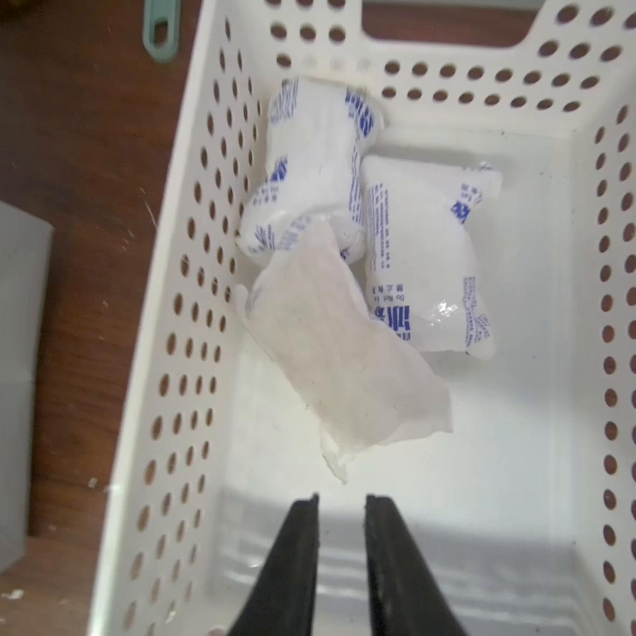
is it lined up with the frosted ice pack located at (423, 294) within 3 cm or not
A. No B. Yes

A

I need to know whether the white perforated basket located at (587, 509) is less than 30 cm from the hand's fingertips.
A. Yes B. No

A

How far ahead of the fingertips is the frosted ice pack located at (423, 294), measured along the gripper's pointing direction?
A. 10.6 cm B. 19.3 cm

A

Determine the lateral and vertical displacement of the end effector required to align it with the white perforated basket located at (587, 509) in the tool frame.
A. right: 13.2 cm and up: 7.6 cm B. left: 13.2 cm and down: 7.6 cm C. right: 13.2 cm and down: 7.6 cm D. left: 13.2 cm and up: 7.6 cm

C

